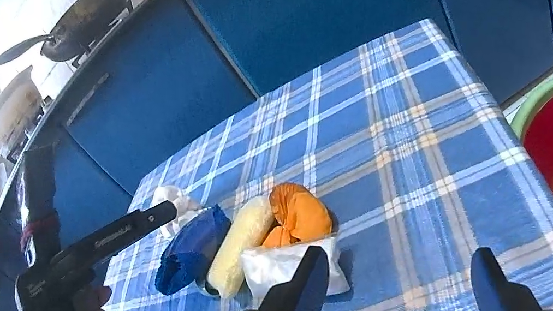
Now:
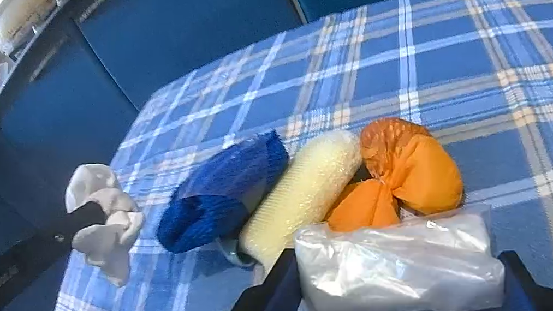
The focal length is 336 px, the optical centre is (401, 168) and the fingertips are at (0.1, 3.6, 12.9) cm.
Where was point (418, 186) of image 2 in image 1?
[300, 227]
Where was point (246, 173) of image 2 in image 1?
[203, 235]
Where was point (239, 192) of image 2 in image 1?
[200, 248]
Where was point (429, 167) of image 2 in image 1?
[304, 214]
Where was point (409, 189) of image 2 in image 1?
[298, 229]
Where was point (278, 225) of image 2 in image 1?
[228, 266]
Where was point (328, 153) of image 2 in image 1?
[250, 213]
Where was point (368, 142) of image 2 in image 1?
[273, 201]
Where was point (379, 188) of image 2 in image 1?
[281, 232]
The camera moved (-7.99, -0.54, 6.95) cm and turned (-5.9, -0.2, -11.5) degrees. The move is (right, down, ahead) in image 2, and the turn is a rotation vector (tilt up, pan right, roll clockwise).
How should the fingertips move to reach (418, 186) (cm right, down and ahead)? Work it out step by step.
In image 1: (300, 227)
Lens distortion: small
Without the rotation = (300, 227) rotated by (5.9, 0.2, 11.5) degrees = (296, 171)
Parallax in x = 296 − 418 = -122 px
Pixels from centre = 296 − 401 = -105 px
Depth = (focal length × move right − pixels from centre × move ahead) ÷ parallax = (336 × (-7.99) − (-105) × 6.95) ÷ (-122) = (-2684.64 − (-729.75)) ÷ (-122) = -1954.89 ÷ (-122) = 16.0 cm
Right of the camera = (x − centre x) × depth ÷ focal length = (418 − 401) × 16.0 ÷ 336 = 0.8 cm
Down from the camera = (y − centre y) × depth ÷ focal length = (186 − 168) × 16.0 ÷ 336 = 0.9 cm
Offset = (right, down, depth) − fingertips = (0.8, 0.9, 16.0) − (0.1, 3.6, 12.9) = (0.7, -2.7, 3.1) cm
Between the fingers? no
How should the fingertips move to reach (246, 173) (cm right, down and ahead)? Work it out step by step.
In image 1: (203, 235)
Lens distortion: too large to triangulate
Estimated depth ≈ 15.8 cm
Right of the camera ≈ -7.9 cm
Down from the camera ≈ 0.3 cm
Offset = (right, down, depth) − fingertips = (-7.9, 0.3, 15.8) − (0.1, 3.6, 12.9) = (-8.0, -3.3, 2.9) cm
Between the fingers? no
